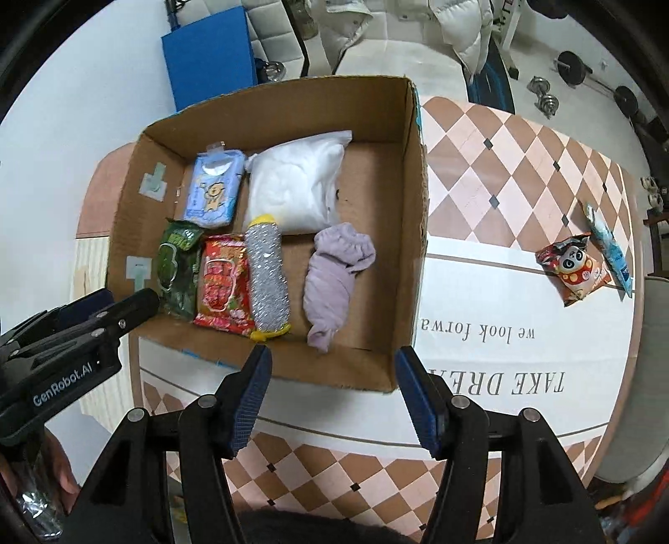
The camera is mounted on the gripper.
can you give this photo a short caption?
robot gripper over a table of assorted packets

Are the camera and the green packet located at (178,268) separated by more than 20 centimeters?
Yes

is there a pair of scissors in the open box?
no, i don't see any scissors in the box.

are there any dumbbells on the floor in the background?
yes, there are

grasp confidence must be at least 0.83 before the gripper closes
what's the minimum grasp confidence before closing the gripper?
0.83

